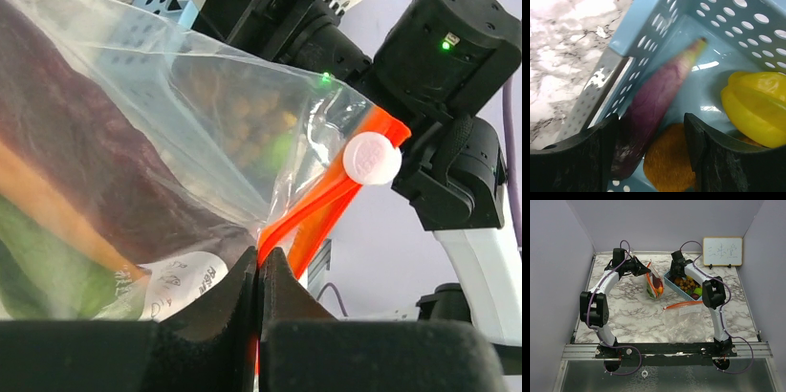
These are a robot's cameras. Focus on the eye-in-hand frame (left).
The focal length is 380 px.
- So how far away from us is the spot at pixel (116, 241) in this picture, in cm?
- Approximately 22.2 cm.
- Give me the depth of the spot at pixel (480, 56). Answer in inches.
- Its depth is about 8.0 in.
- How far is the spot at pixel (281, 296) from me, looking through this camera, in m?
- Around 0.091 m.
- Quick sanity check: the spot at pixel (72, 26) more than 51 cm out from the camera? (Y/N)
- N
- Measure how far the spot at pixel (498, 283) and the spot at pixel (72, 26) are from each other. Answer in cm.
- Best guess: 39.2 cm.
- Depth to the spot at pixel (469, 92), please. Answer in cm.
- It's about 22.3 cm away.
